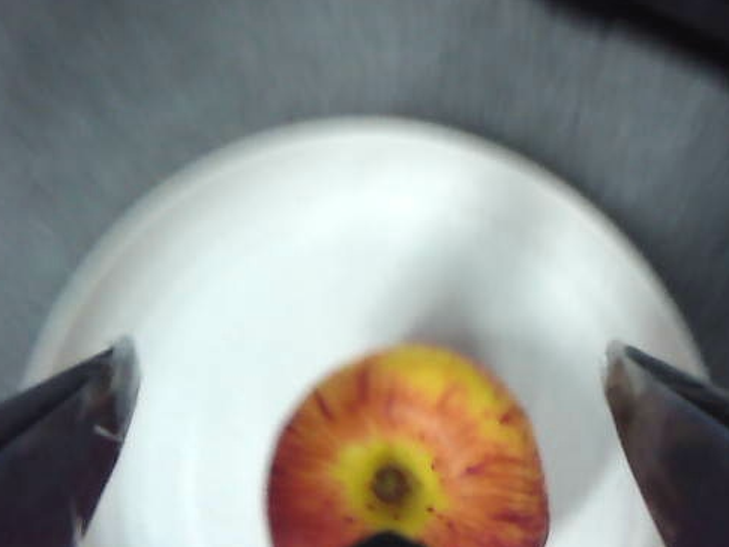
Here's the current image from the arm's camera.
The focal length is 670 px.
Which direction on screen, down or up, brings the apple to the plate at (320, 243)?
(A) down
(B) up
B
Which side of the jaws is the plate at (320, 243) on in the picture, left or right?
(A) right
(B) left
B
Depth relative to the camera, the apple vs the plate at (320, 243): closer or farther?
(A) closer
(B) farther
A
